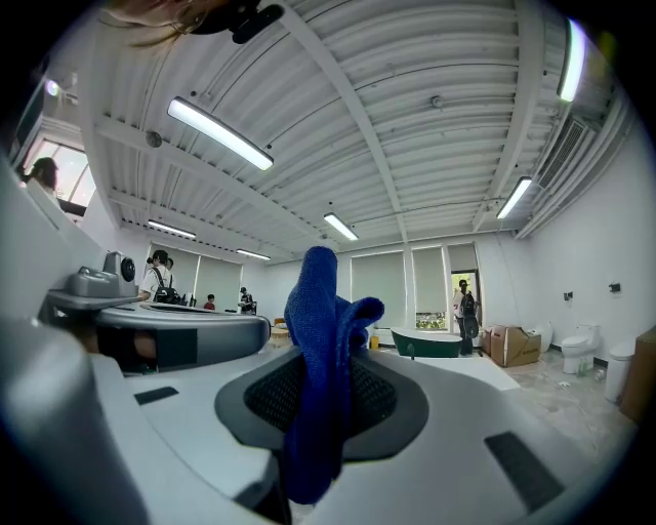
farther from lens, the surface at (203, 260) or the surface at (294, 206): the surface at (203, 260)
sensor-to-dark green tub at (432, 345) distance: 1.98 meters
the surface at (333, 228) camera range: 3.52 meters
the surface at (374, 231) to the dark green tub at (432, 345) dist: 2.72 meters
depth order the surface at (333, 127) vs the surface at (374, 231) - farther: the surface at (374, 231)
the surface at (299, 142) distance from viewpoint: 1.46 meters
range to the surface at (439, 310): 3.25 meters
Euclidean the surface at (294, 206)–the surface at (203, 260): 3.73 meters
